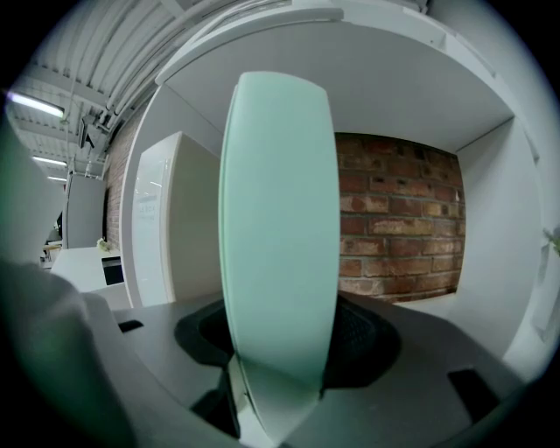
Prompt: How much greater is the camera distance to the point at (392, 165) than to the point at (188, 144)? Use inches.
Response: 9

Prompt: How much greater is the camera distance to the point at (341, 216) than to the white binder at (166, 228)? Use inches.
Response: 11

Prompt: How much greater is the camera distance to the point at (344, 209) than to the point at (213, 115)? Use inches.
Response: 5

